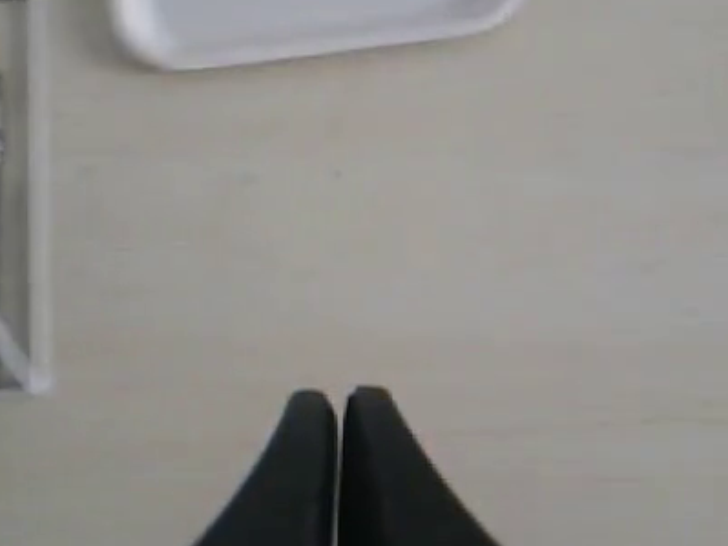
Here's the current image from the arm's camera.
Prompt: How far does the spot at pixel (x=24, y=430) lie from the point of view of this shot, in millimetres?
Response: about 403 mm

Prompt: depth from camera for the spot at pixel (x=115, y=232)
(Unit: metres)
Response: about 0.419 m

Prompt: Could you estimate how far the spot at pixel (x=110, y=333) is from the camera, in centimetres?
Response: about 41.1 cm

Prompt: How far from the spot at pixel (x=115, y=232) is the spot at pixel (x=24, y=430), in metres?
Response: about 0.096 m

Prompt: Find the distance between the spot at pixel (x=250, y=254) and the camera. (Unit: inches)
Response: about 16.4 in

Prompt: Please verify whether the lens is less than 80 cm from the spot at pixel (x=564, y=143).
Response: yes

